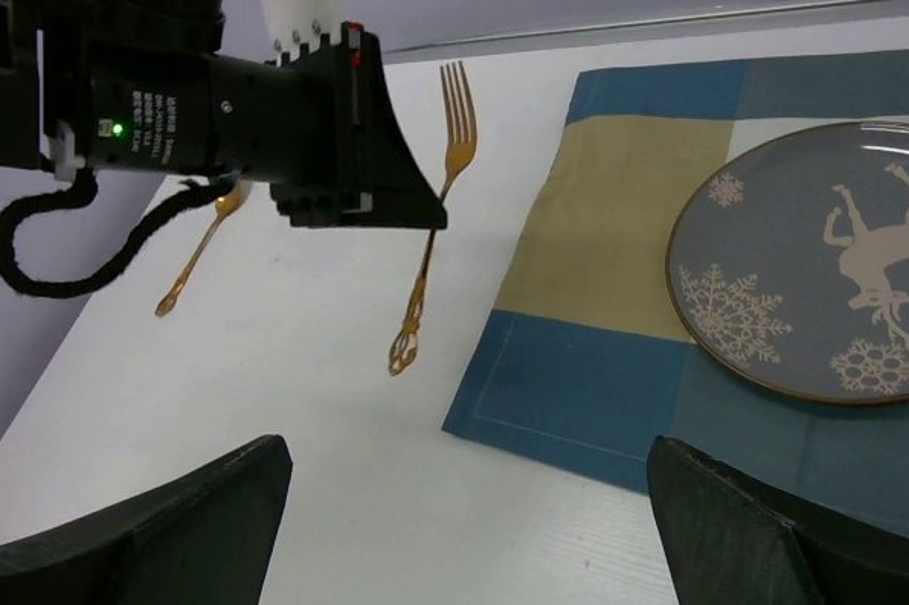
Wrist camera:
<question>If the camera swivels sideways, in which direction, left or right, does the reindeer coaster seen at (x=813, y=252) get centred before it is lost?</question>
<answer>right</answer>
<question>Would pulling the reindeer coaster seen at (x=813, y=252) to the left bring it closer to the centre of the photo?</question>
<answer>yes</answer>
